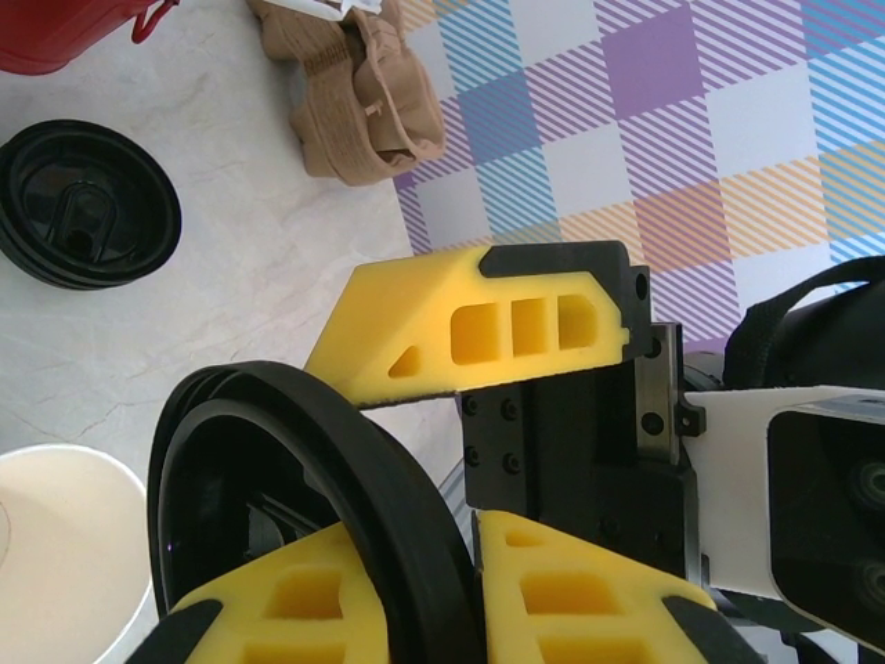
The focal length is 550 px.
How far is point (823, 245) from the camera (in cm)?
55.0
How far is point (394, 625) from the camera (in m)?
0.063
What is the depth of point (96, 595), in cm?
23.2
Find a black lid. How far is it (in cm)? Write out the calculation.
Pixel: (90, 210)
Endpoints: (90, 123), (90, 288)
Span in pixels = 288 - 123 = 165 px
Real span ≈ 9.1 cm
Depth = focal length × real span / span in pixels = 550 × 9.1 / 165 = 30.3 cm
